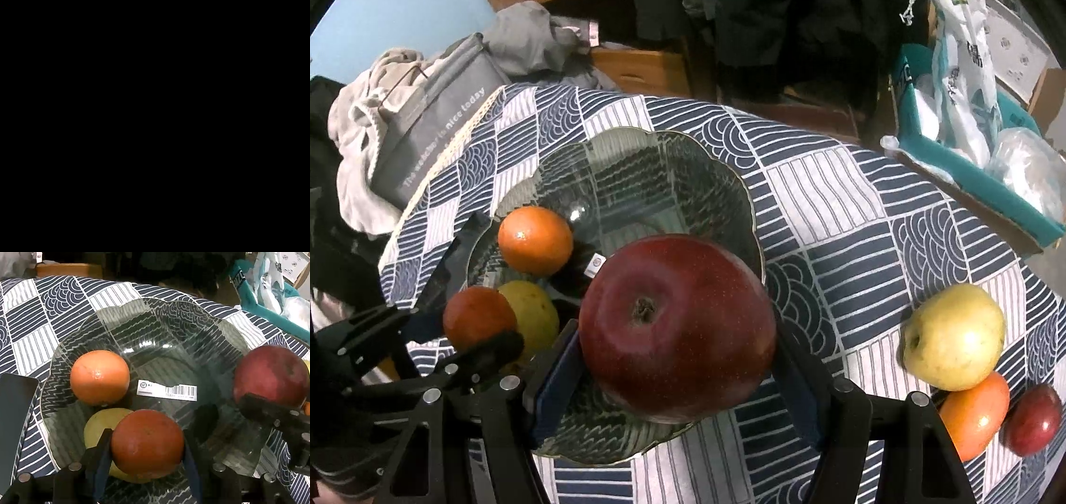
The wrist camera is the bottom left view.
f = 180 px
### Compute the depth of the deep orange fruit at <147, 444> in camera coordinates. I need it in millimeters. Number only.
90

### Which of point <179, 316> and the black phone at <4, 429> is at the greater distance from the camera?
point <179, 316>

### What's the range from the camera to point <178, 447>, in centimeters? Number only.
9.6

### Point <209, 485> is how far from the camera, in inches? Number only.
2.6

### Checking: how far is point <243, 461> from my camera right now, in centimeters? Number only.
14.1

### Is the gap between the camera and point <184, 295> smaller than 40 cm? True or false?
True

